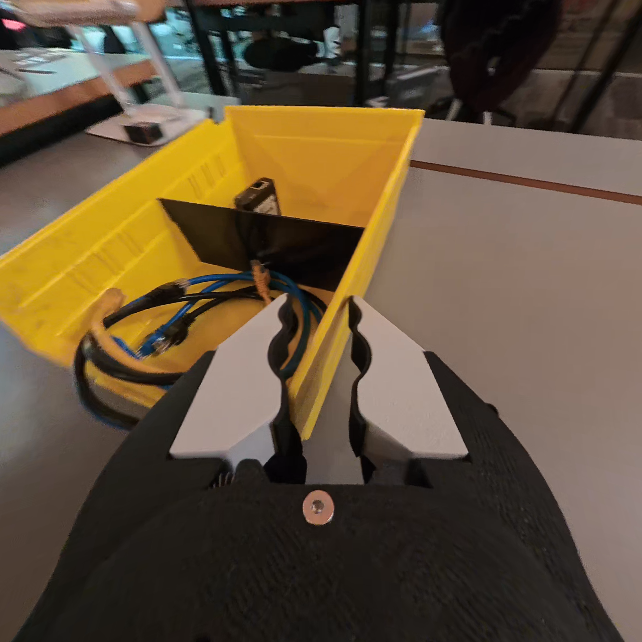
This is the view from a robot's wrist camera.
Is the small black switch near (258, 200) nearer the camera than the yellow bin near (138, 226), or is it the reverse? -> the yellow bin
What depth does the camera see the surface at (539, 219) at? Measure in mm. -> It's 302mm away.
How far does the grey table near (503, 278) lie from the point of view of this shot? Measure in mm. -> Close to 257mm.
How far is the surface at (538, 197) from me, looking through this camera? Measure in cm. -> Somewhere near 32.5cm.
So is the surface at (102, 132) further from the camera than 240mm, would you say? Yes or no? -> yes
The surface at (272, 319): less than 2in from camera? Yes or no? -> no
